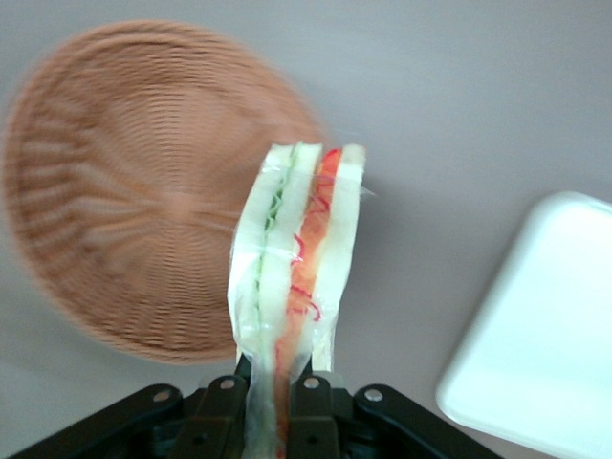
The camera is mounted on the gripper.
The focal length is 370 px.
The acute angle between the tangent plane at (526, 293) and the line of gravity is 90 deg.
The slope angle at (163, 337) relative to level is 58 deg.
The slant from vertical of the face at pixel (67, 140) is 40 deg.
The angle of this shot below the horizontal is 73 deg.
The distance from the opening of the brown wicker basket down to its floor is 46 mm.
